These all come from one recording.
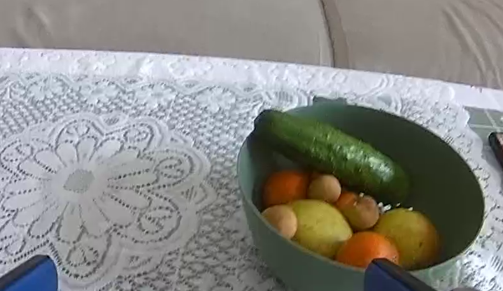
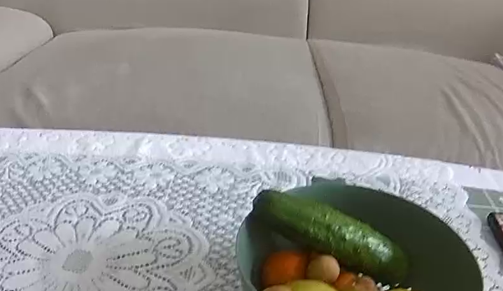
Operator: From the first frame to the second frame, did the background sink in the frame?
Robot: Yes
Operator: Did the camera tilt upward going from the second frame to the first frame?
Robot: No
